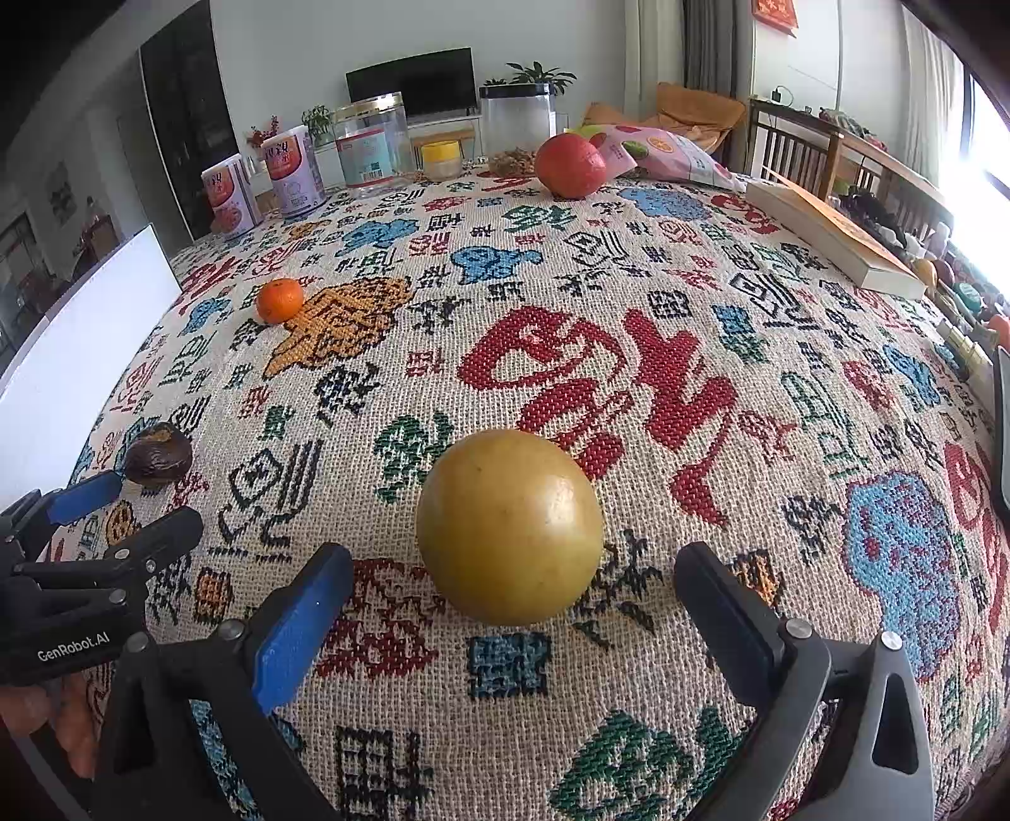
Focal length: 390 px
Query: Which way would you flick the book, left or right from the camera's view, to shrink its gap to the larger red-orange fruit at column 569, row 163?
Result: left
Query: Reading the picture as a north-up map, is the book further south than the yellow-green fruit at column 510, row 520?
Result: no
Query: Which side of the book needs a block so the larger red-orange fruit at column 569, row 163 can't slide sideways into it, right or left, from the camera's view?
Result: left
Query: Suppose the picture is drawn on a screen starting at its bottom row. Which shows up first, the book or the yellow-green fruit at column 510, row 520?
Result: the yellow-green fruit
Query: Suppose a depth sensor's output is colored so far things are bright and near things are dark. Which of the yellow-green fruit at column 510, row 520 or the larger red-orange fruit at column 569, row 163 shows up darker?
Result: the yellow-green fruit
